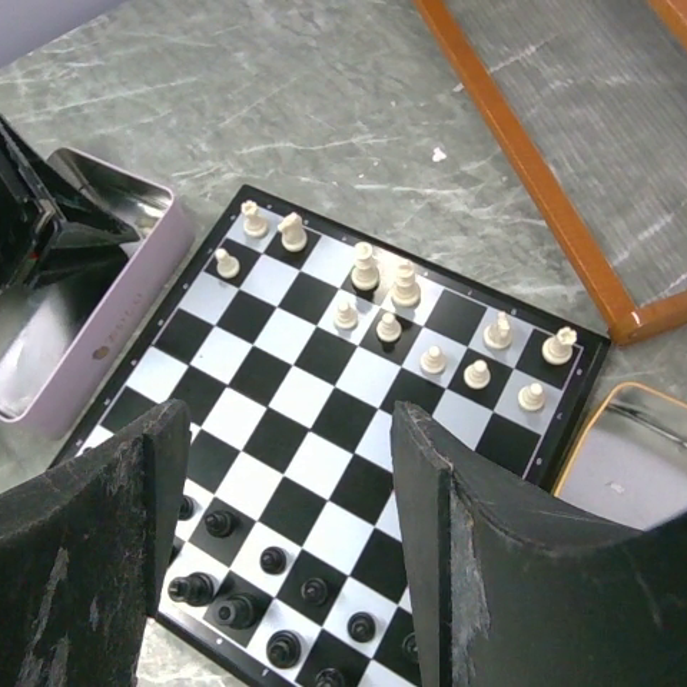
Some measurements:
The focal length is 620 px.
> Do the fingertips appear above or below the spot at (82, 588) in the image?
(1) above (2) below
1
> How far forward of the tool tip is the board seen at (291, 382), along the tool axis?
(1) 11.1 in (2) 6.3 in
2
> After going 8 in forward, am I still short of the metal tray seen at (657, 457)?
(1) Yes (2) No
2
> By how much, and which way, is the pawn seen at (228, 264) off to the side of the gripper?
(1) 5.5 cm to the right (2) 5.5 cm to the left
2
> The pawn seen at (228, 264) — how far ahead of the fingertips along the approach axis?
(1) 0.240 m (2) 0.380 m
1
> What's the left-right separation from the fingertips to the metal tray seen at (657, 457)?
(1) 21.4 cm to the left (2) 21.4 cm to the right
2
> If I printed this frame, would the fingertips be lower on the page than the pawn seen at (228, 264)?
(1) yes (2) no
1
